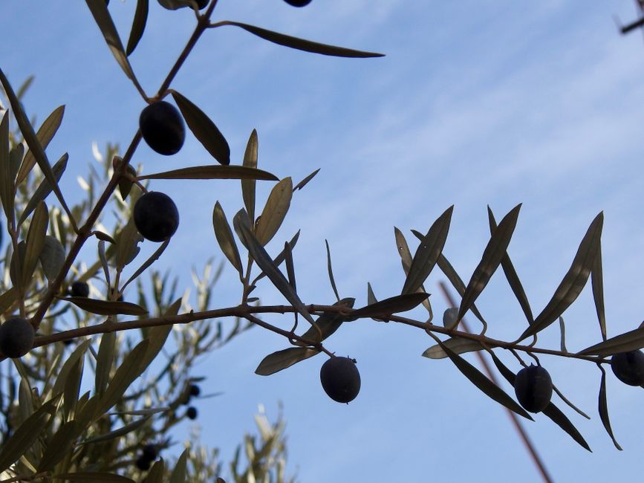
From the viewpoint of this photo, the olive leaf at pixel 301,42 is 39.8 cm away.
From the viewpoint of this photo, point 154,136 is 38.7 cm away.
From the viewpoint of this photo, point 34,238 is 49.0 cm away.
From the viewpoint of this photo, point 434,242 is 47.5 cm away.
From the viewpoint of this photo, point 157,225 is 41.9 cm away.
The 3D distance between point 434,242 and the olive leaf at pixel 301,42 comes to 11.6 cm.
